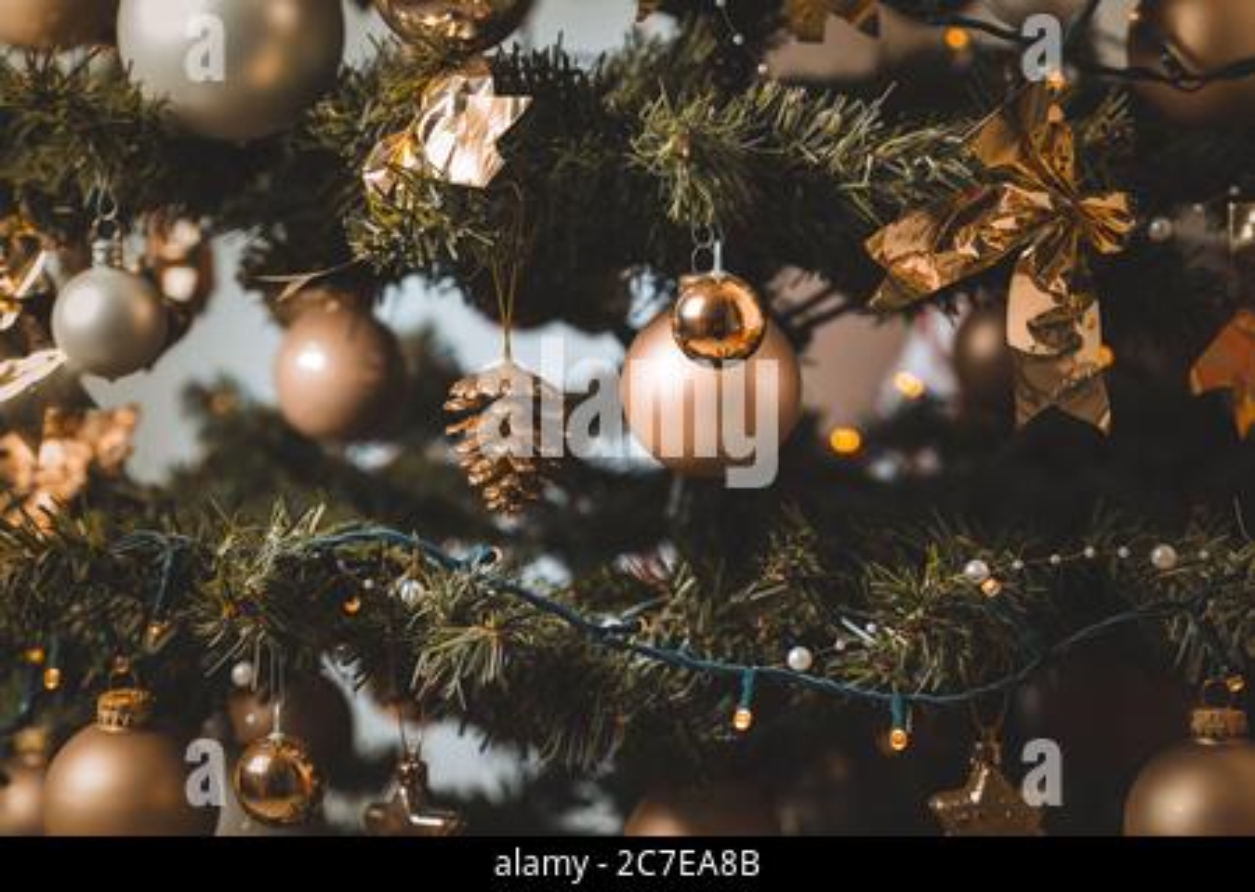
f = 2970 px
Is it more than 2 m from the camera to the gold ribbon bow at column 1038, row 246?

no

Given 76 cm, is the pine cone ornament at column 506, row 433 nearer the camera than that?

no

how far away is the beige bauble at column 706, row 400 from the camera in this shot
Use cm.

~99.0 cm

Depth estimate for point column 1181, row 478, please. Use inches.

~51.0 in

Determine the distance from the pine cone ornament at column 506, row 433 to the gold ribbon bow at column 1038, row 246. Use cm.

~18.8 cm

